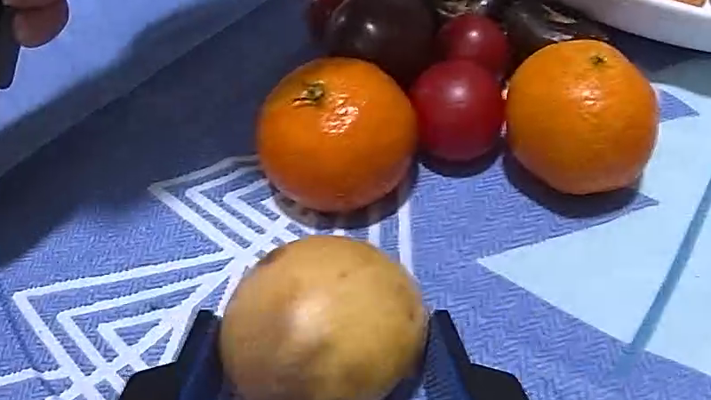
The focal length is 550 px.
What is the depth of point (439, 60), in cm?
17.7
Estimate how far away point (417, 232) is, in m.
0.156
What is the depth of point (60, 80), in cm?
23.6
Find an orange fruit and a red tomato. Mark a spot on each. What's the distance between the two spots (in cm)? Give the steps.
Orange fruit: pixel (334, 132), depth ≈ 13.9 cm
Red tomato: pixel (458, 100), depth ≈ 15.6 cm
Gap across the image ≈ 3.8 cm
Depth gap = 15.6 − 13.9 = 1.7 cm
Straight-line distance = √(gap across the image² + depth gap²) = √(3.8² + 1.7²) = 4.2 cm
